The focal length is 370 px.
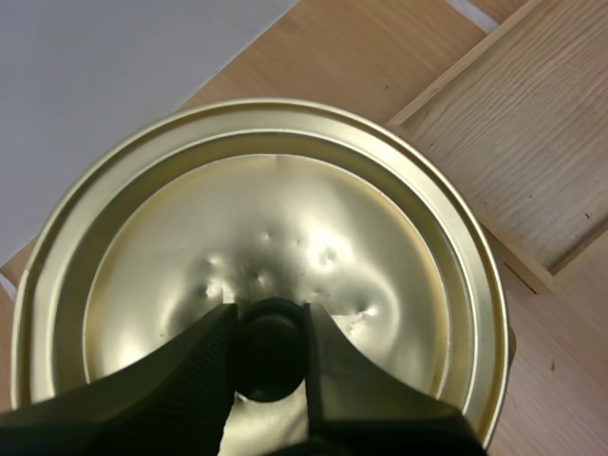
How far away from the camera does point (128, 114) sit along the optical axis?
0.332 metres

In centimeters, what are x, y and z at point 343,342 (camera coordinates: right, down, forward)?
(0.8, 3.0, 9.5)

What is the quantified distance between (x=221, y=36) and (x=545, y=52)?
10.50 inches

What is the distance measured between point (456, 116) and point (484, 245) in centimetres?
17.9

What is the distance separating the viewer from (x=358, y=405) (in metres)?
0.062

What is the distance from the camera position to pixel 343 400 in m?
0.064

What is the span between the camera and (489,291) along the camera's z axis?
13.2cm

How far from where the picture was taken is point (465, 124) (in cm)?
27.7

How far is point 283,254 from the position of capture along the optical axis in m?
0.145

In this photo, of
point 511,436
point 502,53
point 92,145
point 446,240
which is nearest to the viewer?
point 446,240

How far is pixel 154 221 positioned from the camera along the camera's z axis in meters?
0.143

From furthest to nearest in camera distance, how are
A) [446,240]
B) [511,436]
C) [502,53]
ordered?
[502,53], [511,436], [446,240]

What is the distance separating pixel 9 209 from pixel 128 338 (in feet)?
0.936

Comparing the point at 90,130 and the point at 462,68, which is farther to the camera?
the point at 90,130

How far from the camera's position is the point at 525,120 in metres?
0.271

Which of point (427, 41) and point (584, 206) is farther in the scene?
point (427, 41)

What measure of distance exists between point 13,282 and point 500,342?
381mm

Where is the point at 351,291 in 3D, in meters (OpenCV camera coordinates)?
(0.016, 0.026, 0.144)

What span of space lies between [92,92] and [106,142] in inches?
2.20

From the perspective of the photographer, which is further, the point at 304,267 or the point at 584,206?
the point at 584,206

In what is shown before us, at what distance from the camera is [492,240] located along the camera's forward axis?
0.251 m

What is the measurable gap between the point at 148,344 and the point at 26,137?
12.58 inches

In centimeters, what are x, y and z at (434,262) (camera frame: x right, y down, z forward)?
(4.8, 1.4, 14.3)
